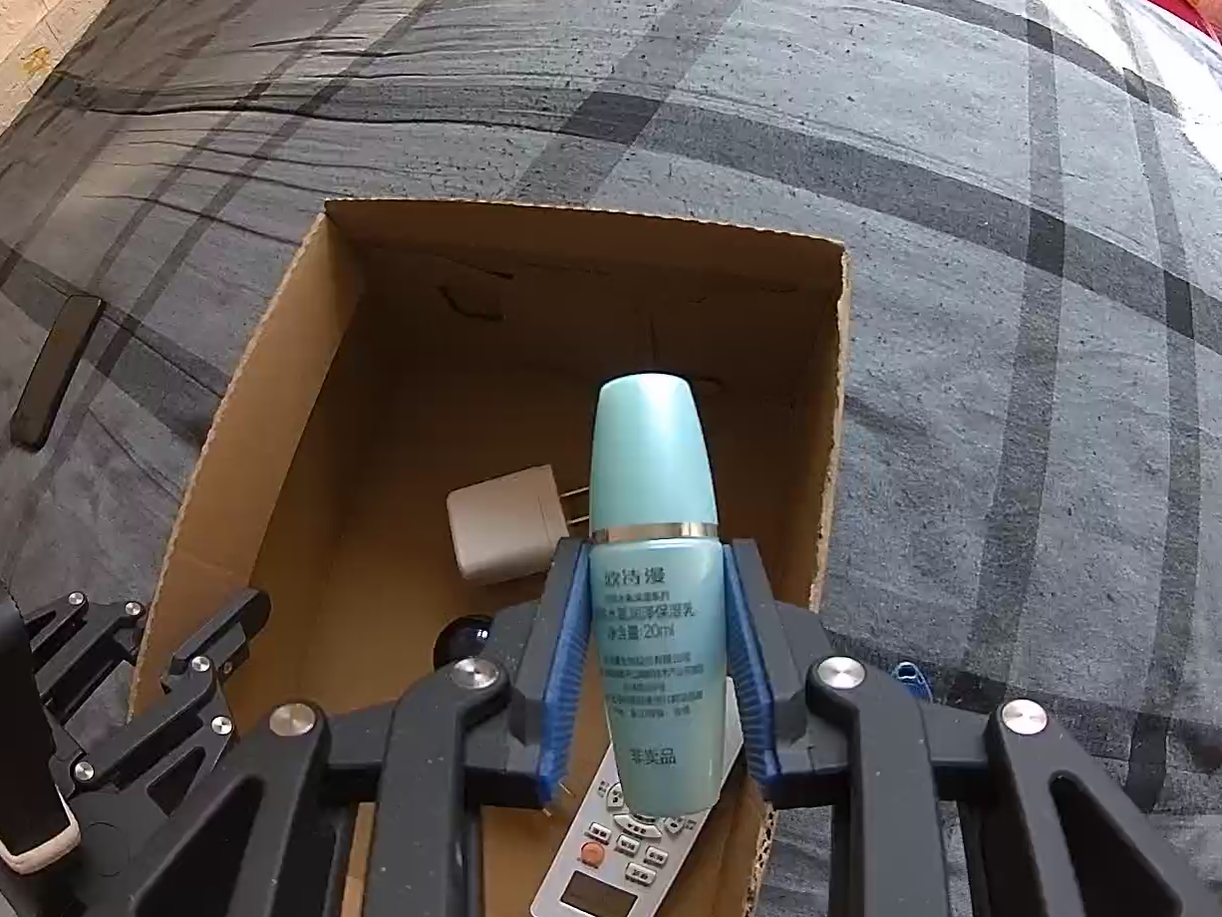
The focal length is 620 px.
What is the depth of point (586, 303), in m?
0.254
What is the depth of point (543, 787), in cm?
6.5
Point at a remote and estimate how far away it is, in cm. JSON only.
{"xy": [620, 854], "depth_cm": 19.0}
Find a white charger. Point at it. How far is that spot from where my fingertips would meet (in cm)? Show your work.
Where the fingertips would meet: at (662, 568), depth ~ 12.9 cm
White charger: at (505, 530), depth ~ 24.5 cm
Forward = object depth - fingertip depth = 24.5 - 12.9 = 11.6 cm
Right of the fingertips ~ -6.4 cm
Down from the fingertips ~ 1.8 cm
Straight-line distance = sqrt(forward**2 + right**2 + down**2) = sqrt(11.6**2 + (-6.4)**2 + 1.8**2) = 13.4 cm
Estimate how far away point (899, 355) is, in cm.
30.0
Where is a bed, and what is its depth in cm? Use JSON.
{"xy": [1019, 206], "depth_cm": 34.3}
